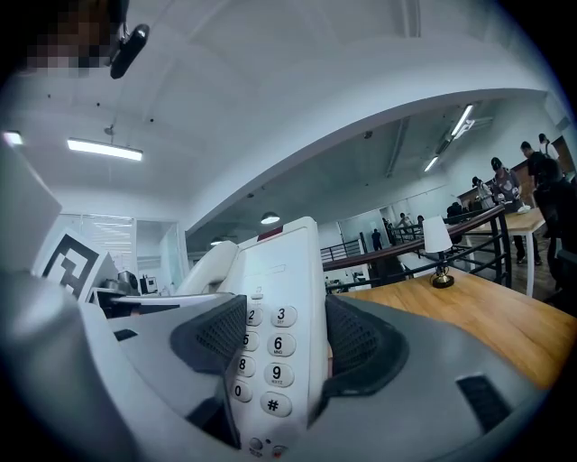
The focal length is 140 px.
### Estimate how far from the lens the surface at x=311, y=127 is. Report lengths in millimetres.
I'd say 1250 mm.

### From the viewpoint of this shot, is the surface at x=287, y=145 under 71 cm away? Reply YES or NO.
NO

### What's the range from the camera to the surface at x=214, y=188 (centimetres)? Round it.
218 cm.

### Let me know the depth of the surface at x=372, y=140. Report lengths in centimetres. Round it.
298 cm or so.

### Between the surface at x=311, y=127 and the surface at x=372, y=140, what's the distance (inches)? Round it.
About 119 in, straight-line.

